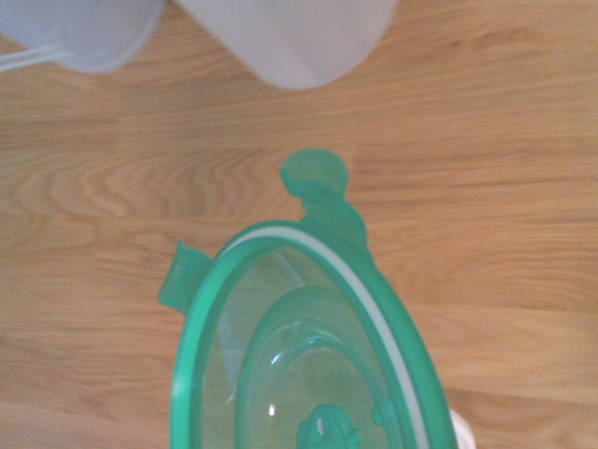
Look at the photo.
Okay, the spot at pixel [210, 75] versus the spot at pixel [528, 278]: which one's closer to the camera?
spot at pixel [528, 278]

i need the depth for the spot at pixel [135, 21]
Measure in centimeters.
45.8

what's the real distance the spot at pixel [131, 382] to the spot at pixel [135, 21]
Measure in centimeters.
28.4

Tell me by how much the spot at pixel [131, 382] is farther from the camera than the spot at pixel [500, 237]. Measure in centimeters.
8.6

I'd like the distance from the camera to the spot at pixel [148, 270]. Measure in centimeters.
44.1

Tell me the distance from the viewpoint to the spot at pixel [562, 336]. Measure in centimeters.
33.0

